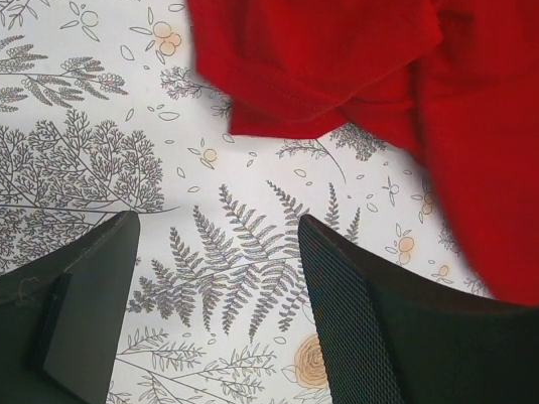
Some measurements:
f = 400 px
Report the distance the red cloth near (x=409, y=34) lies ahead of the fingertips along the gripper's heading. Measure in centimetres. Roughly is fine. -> About 9 cm.
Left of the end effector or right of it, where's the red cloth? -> Right.
